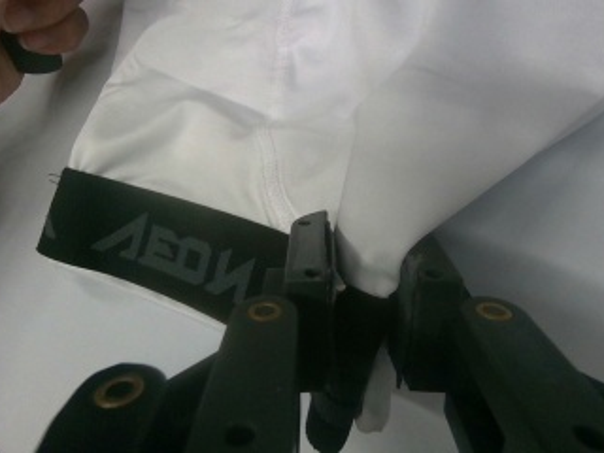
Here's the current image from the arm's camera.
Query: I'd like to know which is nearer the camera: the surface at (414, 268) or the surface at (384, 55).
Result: Going with the surface at (414, 268).
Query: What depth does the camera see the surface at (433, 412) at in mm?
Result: The depth is 103 millimetres.
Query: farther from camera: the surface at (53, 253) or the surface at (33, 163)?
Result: The surface at (33, 163) sits farther back.
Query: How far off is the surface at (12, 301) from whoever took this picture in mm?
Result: Somewhere near 200 millimetres.
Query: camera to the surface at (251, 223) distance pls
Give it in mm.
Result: That's 141 millimetres.
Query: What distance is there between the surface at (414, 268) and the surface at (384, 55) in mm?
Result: Around 81 millimetres, point to point.
